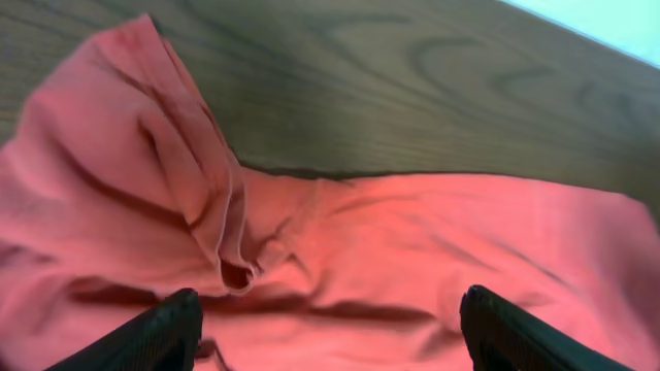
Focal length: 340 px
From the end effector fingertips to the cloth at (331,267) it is 6 inches.
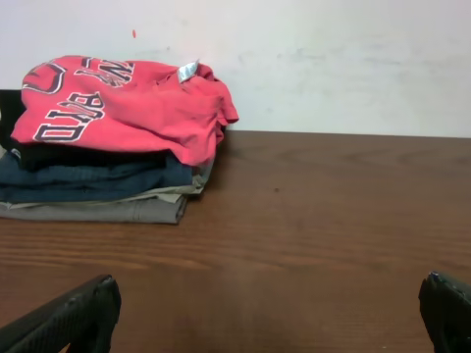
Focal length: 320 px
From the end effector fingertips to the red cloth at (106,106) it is 14 inches.
